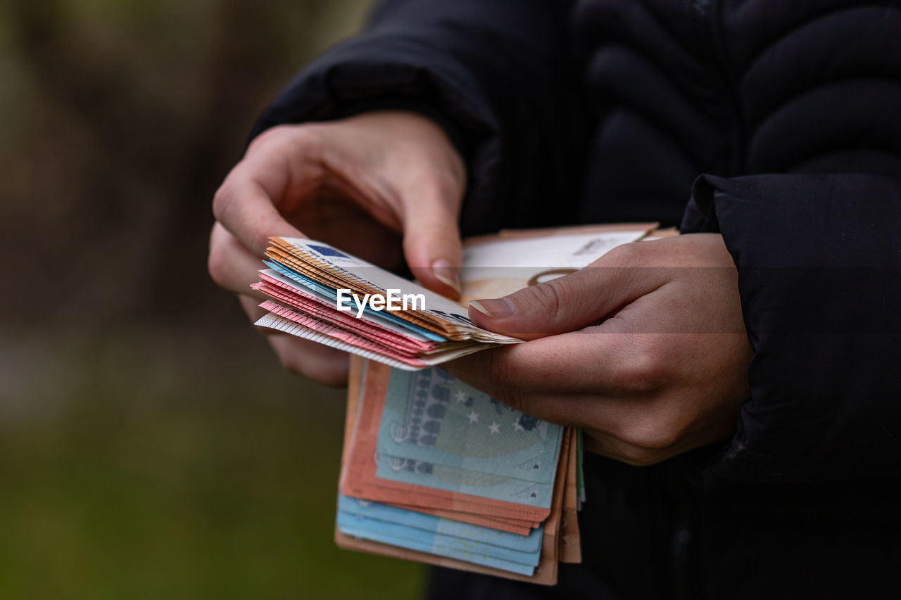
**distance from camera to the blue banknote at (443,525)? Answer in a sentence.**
The blue banknote at (443,525) appears at a camera distance of 25 cm.

